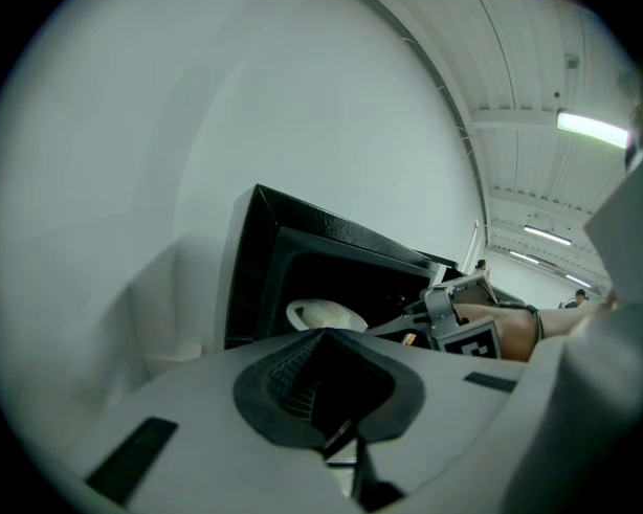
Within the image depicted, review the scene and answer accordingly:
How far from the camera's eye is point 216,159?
1.238 feet

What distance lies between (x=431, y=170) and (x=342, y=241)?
1.331 meters

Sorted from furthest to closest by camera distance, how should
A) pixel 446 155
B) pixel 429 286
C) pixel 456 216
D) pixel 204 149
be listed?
pixel 456 216, pixel 446 155, pixel 204 149, pixel 429 286

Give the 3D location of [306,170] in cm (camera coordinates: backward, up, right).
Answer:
(-53.0, 31.7, -5.7)

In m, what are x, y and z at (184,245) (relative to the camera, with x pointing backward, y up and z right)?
(-0.408, 0.033, -0.428)

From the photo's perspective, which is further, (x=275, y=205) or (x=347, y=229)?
(x=347, y=229)

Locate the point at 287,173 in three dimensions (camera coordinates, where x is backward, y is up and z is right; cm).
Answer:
(-50.2, 29.0, -11.9)

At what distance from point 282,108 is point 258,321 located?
637mm

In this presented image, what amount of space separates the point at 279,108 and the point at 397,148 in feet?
2.148

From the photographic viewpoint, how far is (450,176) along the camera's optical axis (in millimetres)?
1152

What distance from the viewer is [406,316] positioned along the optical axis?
190 millimetres

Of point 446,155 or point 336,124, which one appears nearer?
point 336,124

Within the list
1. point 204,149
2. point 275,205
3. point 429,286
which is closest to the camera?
point 275,205

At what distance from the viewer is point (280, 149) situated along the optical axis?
0.460m

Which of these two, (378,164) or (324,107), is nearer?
(324,107)

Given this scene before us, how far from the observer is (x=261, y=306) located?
0.334ft

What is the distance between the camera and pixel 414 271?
0.224 m

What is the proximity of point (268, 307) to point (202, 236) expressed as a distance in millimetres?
479

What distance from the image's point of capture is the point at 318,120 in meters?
0.484

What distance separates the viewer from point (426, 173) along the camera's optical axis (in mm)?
925

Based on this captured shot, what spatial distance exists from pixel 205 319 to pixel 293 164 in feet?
2.174

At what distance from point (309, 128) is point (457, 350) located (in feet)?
2.266

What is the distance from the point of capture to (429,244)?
48.69 inches
